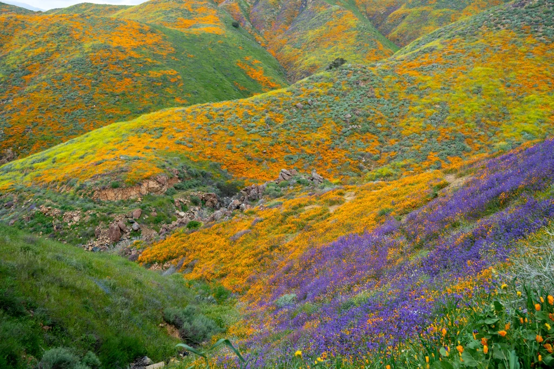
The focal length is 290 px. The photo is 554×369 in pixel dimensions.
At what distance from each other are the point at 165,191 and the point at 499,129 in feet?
95.8

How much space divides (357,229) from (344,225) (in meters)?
1.07

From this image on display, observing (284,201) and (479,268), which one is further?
(284,201)

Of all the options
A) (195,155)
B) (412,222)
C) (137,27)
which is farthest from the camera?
(137,27)

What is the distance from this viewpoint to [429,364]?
87.7 inches

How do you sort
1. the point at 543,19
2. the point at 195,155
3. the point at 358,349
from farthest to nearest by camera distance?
the point at 543,19
the point at 195,155
the point at 358,349

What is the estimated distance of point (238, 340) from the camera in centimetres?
630

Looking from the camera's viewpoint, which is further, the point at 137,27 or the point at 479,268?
the point at 137,27

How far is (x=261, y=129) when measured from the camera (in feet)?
102

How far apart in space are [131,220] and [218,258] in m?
9.44

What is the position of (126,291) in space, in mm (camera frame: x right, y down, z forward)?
(-3934, 2814, 7605)

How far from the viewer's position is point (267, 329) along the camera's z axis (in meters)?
6.36

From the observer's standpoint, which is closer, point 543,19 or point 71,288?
point 71,288

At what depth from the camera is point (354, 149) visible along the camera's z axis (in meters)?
28.3

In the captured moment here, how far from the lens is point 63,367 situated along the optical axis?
4402 mm

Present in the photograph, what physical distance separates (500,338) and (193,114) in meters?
34.7

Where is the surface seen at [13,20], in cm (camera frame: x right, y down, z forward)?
(-5344, -3327, 5881)

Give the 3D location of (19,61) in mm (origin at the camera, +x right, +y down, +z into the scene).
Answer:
(-44516, -21254, 50125)

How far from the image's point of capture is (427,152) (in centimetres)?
2525

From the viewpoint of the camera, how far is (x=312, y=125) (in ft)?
103

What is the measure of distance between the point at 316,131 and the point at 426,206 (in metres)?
22.5

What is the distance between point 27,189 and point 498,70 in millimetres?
47112

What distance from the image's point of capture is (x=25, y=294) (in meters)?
5.21
